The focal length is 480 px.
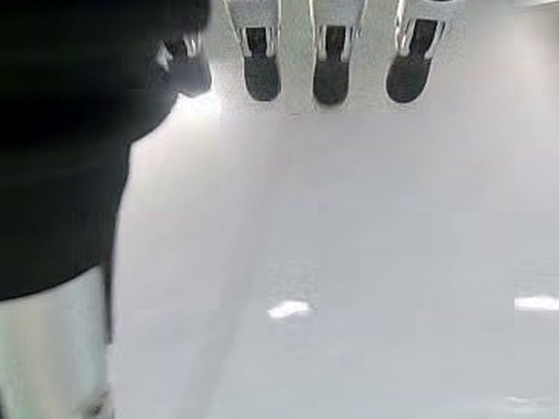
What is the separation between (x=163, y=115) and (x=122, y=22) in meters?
0.017

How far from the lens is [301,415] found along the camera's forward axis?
0.519m

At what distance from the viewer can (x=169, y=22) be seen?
5.9cm

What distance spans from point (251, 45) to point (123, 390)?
0.559 metres

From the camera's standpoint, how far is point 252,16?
5.98 inches

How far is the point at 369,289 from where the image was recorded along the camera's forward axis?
602 millimetres

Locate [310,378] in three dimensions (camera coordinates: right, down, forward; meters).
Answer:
(0.036, 0.191, 0.544)

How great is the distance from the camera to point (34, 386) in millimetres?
66

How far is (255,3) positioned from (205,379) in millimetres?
521

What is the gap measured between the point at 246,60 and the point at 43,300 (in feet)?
0.435

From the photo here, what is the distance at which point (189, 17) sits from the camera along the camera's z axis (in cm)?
6.3

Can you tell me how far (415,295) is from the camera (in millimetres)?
577

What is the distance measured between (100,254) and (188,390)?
56.3 centimetres

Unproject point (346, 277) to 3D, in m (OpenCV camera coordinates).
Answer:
(0.087, 0.088, 0.623)

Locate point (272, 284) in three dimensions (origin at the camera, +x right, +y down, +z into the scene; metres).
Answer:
(-0.009, 0.101, 0.650)

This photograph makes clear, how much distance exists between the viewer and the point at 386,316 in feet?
1.864

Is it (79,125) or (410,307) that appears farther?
(410,307)

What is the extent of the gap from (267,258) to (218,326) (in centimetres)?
11.5

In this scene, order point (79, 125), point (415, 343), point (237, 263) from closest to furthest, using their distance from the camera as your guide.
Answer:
point (79, 125) < point (415, 343) < point (237, 263)

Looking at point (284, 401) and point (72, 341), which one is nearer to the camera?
point (72, 341)

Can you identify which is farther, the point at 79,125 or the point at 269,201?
the point at 269,201

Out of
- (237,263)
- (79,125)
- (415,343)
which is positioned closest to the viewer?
(79,125)

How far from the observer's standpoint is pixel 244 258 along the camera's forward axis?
69.4cm
